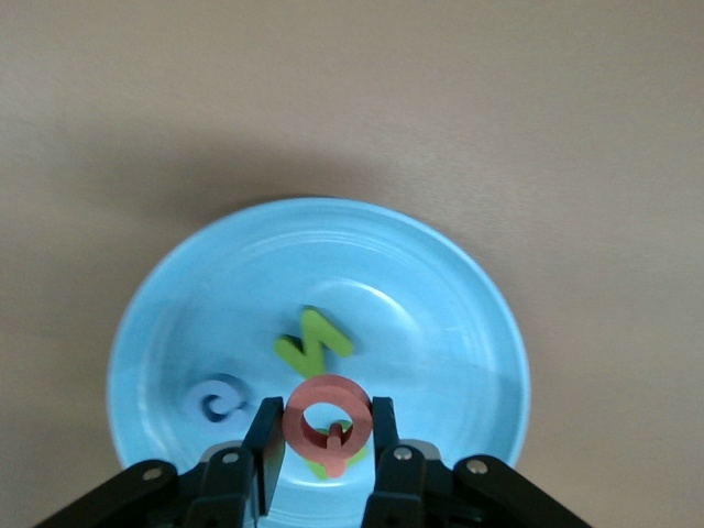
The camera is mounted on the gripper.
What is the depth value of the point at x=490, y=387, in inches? 8.3 inches
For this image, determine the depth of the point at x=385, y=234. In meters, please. 0.198 meters
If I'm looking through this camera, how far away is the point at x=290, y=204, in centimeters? 18.8 centimeters
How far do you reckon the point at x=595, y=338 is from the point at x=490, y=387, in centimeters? 6.5 centimeters
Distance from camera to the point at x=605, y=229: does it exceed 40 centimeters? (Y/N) N
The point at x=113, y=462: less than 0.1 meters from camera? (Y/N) N
